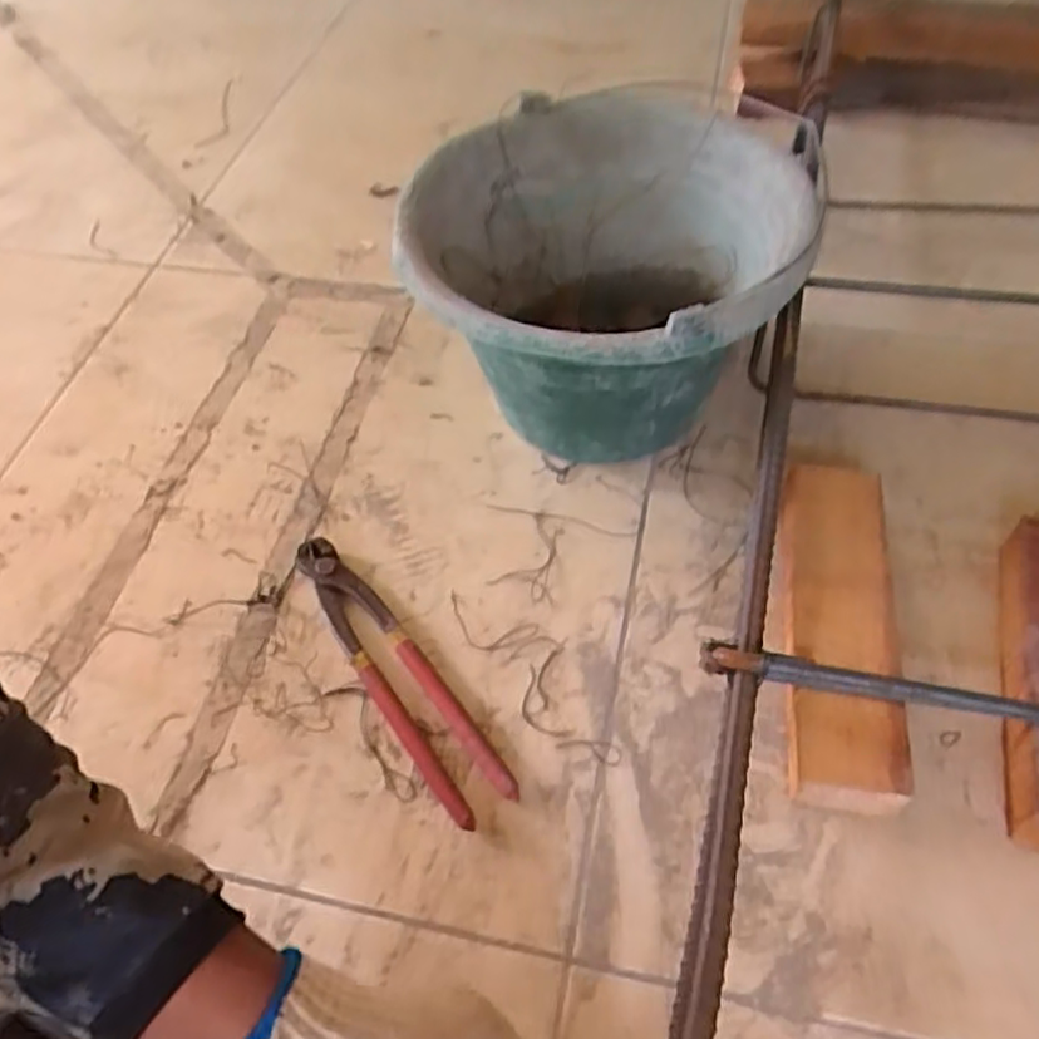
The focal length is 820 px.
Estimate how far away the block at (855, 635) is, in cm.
51.2
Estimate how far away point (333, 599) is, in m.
0.519
